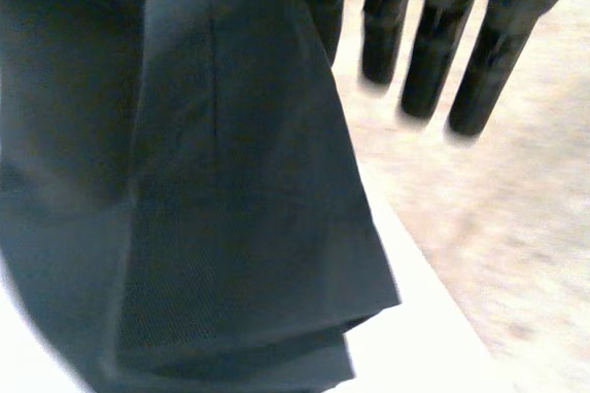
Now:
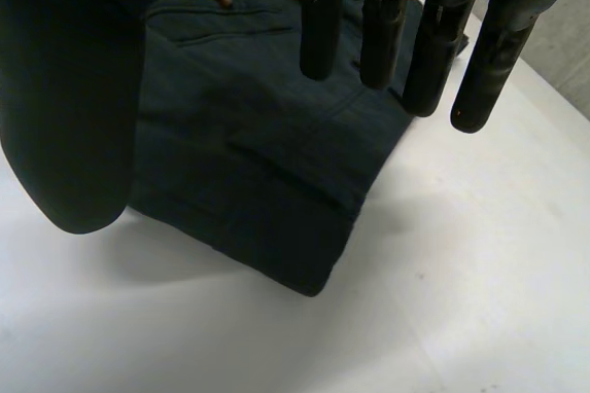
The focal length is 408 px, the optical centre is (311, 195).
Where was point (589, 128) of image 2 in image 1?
[433, 288]
